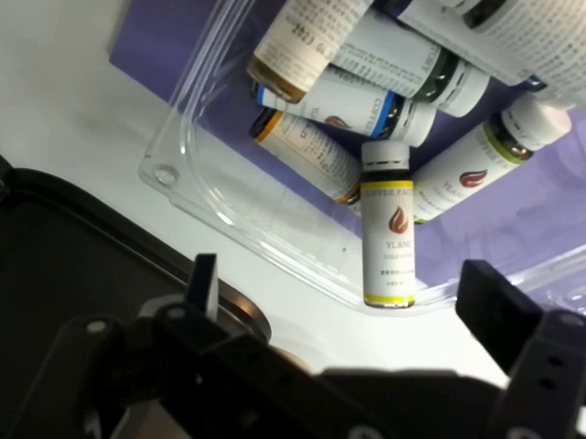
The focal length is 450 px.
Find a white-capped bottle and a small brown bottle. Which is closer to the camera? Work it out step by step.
White-capped bottle: pixel (531, 125), depth ≈ 17.6 cm
Small brown bottle: pixel (309, 31), depth ≈ 14.6 cm
Comparison: 14.6 < 17.6
Closer to the camera: small brown bottle
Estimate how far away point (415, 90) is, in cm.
17.4
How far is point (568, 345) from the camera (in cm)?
10.1
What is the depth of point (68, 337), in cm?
10.3
